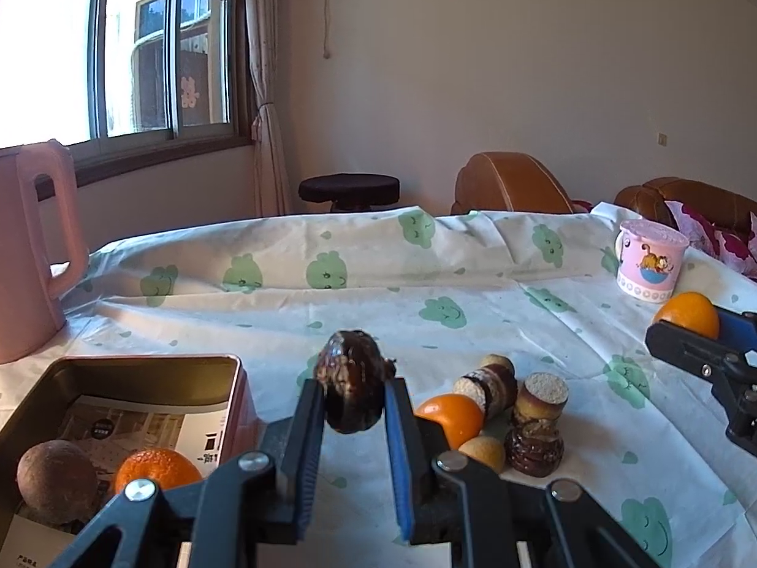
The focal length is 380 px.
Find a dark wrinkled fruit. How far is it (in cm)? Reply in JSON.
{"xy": [353, 387], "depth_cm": 11.5}
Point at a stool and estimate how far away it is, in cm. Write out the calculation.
Position in the image: (350, 189)
Endpoints: (297, 192), (399, 192)
Span in the image = 399 - 297 = 102 px
Physical span ≈ 58.5 cm
Depth = focal length × physical span / span in the image = 380 × 58.5 / 102 = 217.9 cm
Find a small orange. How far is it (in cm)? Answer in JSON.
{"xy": [155, 472], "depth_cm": 14.3}
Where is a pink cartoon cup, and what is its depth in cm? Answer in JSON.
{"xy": [649, 267], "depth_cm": 35.0}
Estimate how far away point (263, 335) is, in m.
0.310
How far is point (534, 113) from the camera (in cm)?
208.2
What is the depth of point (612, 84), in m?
1.843
